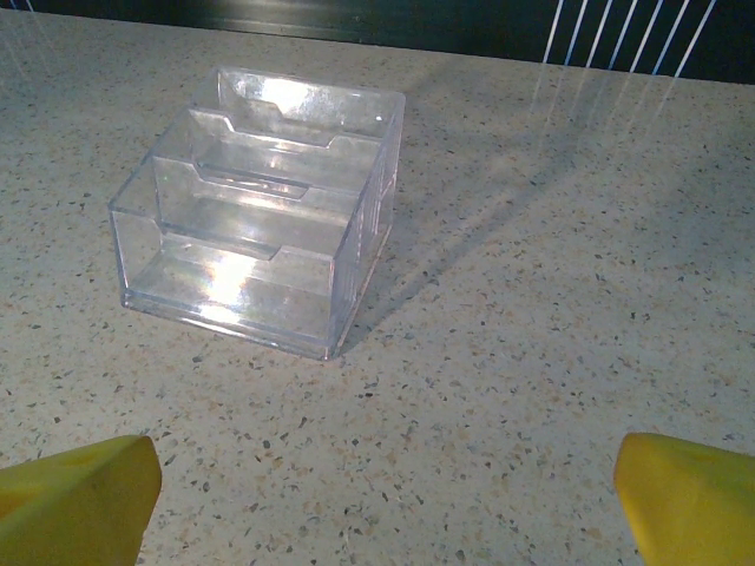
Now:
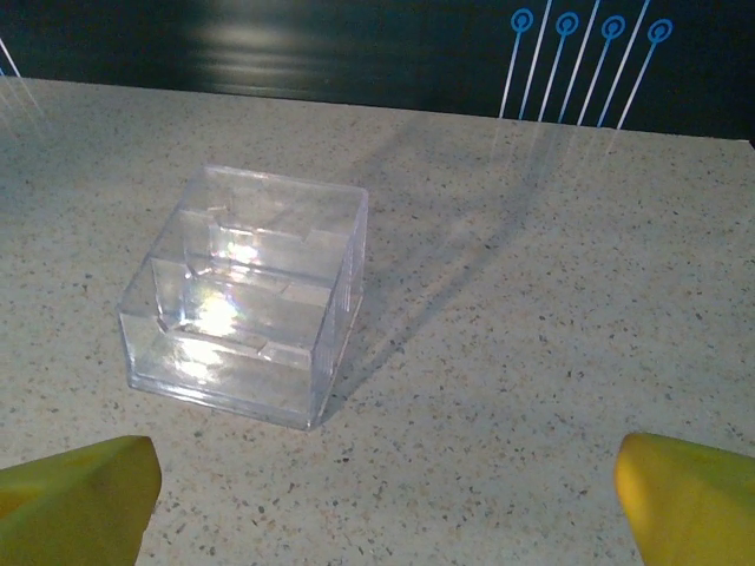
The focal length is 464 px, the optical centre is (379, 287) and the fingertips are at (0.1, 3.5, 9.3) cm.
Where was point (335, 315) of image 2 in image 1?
[362, 231]
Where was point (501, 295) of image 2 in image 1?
[550, 231]
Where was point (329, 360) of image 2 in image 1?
[352, 286]
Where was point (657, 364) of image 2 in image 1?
[737, 311]
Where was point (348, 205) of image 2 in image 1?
[382, 110]
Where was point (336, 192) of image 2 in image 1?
[369, 97]
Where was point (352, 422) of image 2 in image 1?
[377, 355]
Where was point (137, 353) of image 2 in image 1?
[131, 264]
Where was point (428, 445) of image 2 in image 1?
[467, 383]
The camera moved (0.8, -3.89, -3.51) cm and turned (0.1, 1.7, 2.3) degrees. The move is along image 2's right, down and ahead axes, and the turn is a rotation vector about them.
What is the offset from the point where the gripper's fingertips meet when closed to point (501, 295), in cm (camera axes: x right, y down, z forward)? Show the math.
Same point in image 1: (550, 231)
Lens distortion: small
With the camera's turn undone = (550, 231) rotated by (-0.1, -1.7, -2.3) degrees = (532, 226)
Parallax in y = 226 - 295 = -69 px
Pixels from centre = 226 - 287 = -61 px
Depth = (focal length * move down - pixels from centre * move ahead) / parallax = (464 * (-3.89) - (-61) * (-3.51)) / (-69) = (-1804.96 - 214.11) / (-69) = -2019.07 / (-69) = 29.3 cm
Right of the camera = (x - centre x) * depth / focal length = (501 - 379) * 29.3 / 464 = 7.7 cm
Down from the camera = (y - centre y) * depth / focal length = (295 - 287) * 29.3 / 464 = 0.5 cm
Offset = (right, down, depth) - fingertips = (7.7, 0.5, 29.3) - (0.1, 3.5, 9.3) = (7.6, -3.0, 20.0) cm
Between the fingers? no
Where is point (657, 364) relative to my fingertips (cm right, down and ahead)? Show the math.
Same point in image 1: (737, 311)
Lens distortion: small
With the camera's turn undone = (737, 311) rotated by (-0.1, -1.7, -2.3) degrees = (716, 297)
Parallax in y = 297 - 364 = -67 px
Pixels from centre = 297 - 287 = 10 px
Depth = (focal length * move down - pixels from centre * move ahead) / parallax = (464 * (-3.89) - 10 * (-3.51)) / (-67) = (-1804.96 - (-35.1)) / (-67) = -1769.86 / (-67) = 26.4 cm
Right of the camera: about 16.1 cm
Down from the camera: about 4.4 cm
Offset = (right, down, depth) - fingertips = (16.1, 4.4, 26.4) - (0.1, 3.5, 9.3) = (16.0, 0.9, 17.1) cm
Between the fingers? no
